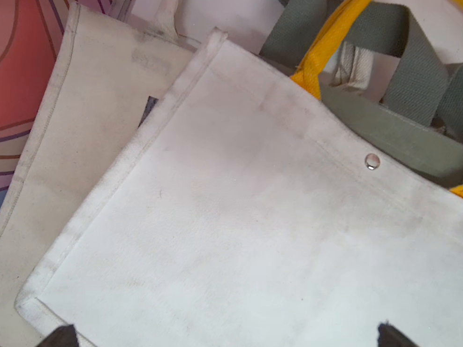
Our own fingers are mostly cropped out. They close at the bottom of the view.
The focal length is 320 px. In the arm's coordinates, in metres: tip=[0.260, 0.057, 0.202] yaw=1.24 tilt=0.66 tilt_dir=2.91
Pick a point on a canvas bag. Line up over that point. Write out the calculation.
Canvas bag: pixel (257, 280)
Spot straight below the gripper: (238, 281)
Gap right in the image ≈ 0.013 m
Gap up in the image ≈ 0.001 m
Image right, in the arm's axes = (cos(yaw), sin(yaw)) = (cos(1.24), sin(1.24)) = (0.325, 0.946)
Image up, in the arm's axes = (-sin(yaw), cos(yaw)) = (-0.946, 0.325)
Move = gap right × image right + gap up × image up = 0.013 × (0.325, 0.946) + 0.001 × (-0.946, 0.325) = (0.003, 0.013) m
Target = tip + move = (0.260, 0.057) + (0.003, 0.013) = (0.263, 0.070) m
Length of the move = √(0.003² + 0.013²) = 0.013 m
Already lined up (within 0.02 m)? 0.013 < 0.02, so yes
